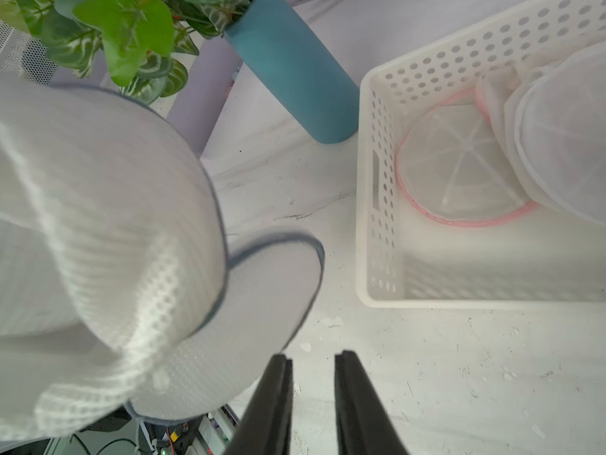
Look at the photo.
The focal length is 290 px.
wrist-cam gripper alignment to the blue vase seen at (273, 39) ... left by 4.3 cm, up by 9.2 cm
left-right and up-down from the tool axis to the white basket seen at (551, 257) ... right by 21.2 cm, down by 6.9 cm
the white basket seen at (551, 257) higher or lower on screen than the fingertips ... higher
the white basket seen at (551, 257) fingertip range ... 26.9 cm
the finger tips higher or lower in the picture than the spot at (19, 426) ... higher
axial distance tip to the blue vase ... 29.5 cm
